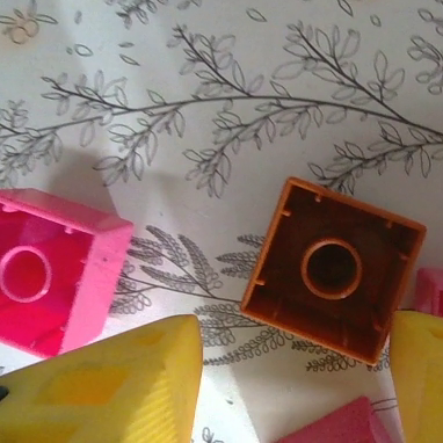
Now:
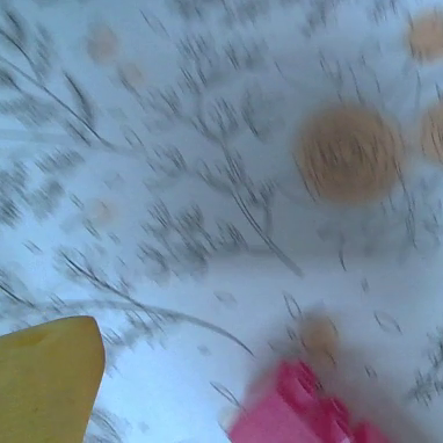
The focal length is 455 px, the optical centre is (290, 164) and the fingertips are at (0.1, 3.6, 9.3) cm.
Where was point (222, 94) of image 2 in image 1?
out of view
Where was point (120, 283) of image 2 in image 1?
[375, 83]
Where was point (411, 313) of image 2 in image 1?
out of view
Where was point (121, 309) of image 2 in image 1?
[373, 115]
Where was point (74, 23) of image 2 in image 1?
out of view
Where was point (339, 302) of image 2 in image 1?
out of view
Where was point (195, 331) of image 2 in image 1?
out of view
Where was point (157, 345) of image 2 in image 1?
[414, 170]
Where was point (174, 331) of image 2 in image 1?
out of view
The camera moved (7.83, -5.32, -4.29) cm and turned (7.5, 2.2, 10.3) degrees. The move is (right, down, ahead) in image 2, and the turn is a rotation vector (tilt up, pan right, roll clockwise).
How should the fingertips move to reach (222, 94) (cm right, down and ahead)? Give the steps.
Same point in image 1: out of view, so can't triangulate
Depth by eye ≈ 17.4 cm
Right of the camera = (x - centre x) * depth / focal length = (222 - 290) * 17.4 / 455 = -2.6 cm
Down from the camera = (y - centre y) * depth / focal length = (94 - 164) * 17.4 / 455 = -2.7 cm
From the fingertips = (right, down, depth) - fingertips = (-2.6, -2.7, 17.4) - (0.1, 3.6, 9.3) = (-2.7, -6.3, 8.1) cm
Between the fingers? no
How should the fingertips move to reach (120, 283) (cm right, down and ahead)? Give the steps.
Same point in image 1: (375, 83)
Lens distortion: small
Without the rotation = (375, 83) rotated by (-7.5, -2.2, -10.3) degrees = (346, 131)
Shift in x = 346 - 120 = 226 px
Pixels from centre = 346 - 290 = 56 px
Depth = (focal length * move right - pixels from centre * move ahead) / shift = (455 * 7.83 - 56 * (-4.29)) / 226 = (3562.65 - (-240.24)) / 226 = 3802.89 / 226 = 16.8 cm
Right of the camera = (x - centre x) * depth / focal length = (120 - 290) * 16.8 / 455 = -6.3 cm
Down from the camera = (y - centre y) * depth / focal length = (283 - 164) * 16.8 / 455 = 4.4 cm
From the fingertips = (right, down, depth) - fingertips = (-6.3, 4.4, 16.8) - (0.1, 3.6, 9.3) = (-6.4, 0.8, 7.5) cm
Between the fingers? no
